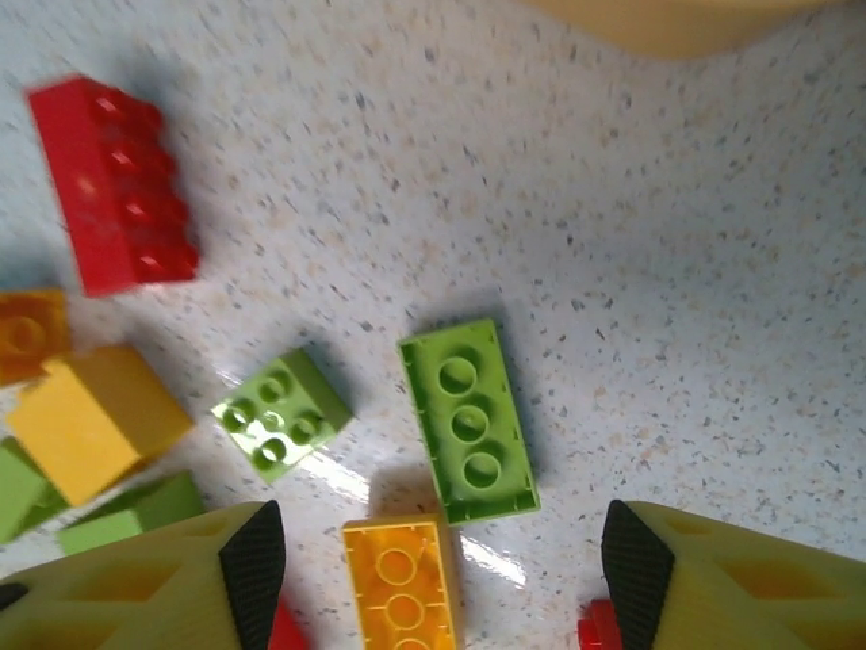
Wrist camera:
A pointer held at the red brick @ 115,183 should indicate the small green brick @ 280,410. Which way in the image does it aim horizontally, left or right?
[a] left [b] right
[b]
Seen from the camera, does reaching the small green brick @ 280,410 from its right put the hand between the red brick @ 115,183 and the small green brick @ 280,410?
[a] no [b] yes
[a]
